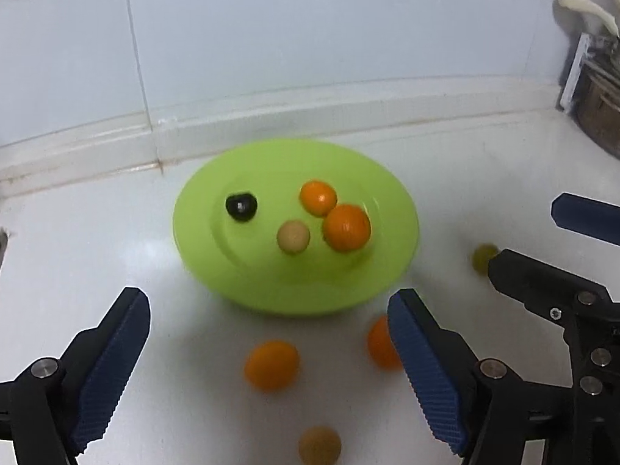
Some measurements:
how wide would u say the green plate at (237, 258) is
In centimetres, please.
21.5 centimetres
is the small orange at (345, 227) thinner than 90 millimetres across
yes
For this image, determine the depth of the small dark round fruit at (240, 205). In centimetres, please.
32.9 centimetres
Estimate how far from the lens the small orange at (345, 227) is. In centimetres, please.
29.3 centimetres
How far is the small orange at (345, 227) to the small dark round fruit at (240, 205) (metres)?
0.094 metres
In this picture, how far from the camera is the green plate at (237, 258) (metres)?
0.306 metres
